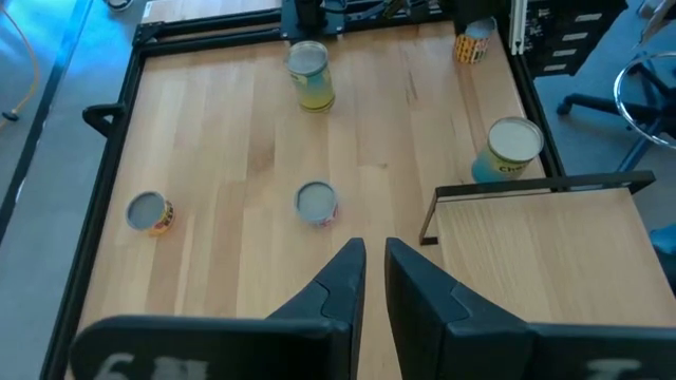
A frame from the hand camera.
The actual distance between the spot at 94,30 and the spot at 36,144 is close to 0.85 m.
The actual distance between the spot at 57,181 and the spot at 520,269 is close to 2.11 m.
The actual distance between the spot at 415,31 and the spot at 262,18 is close to 0.32 m.
